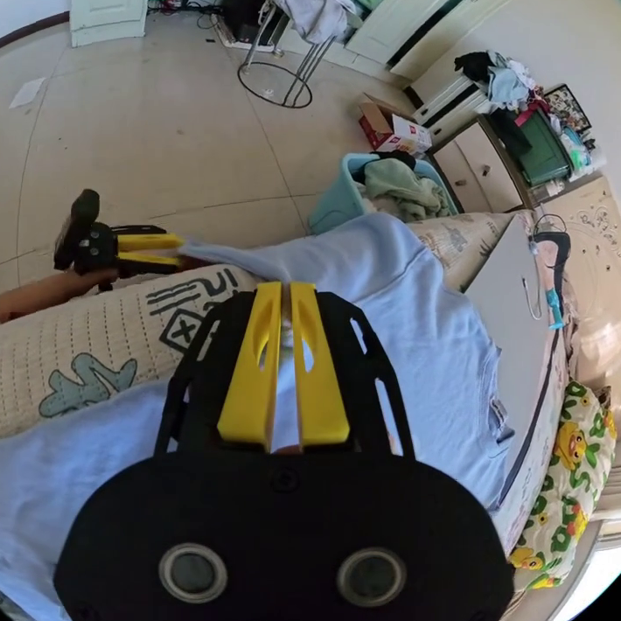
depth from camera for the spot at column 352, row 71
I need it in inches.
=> Estimated at 47.5 in.
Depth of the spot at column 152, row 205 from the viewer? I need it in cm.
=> Approximately 58.7 cm.
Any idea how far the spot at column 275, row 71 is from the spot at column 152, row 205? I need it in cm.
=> 100.2 cm or so.
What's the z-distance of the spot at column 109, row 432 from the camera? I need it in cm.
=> It's about 10.4 cm away.
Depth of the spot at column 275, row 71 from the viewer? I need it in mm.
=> Approximately 880 mm.
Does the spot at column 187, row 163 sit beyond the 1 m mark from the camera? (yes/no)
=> No
